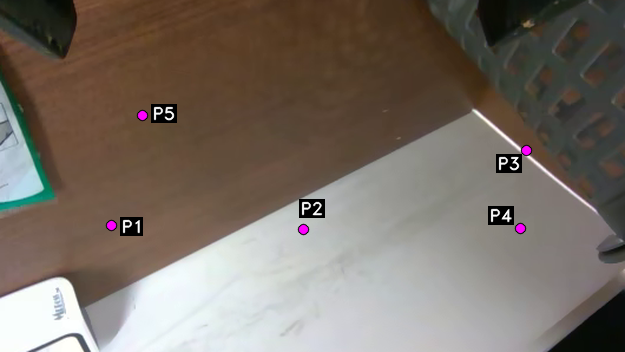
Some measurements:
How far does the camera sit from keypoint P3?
about 29.1 inches
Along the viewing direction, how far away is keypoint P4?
about 26.1 inches
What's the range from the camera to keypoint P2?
about 24.5 inches
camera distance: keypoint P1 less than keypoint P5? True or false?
false
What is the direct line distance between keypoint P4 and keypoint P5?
about 24.4 inches
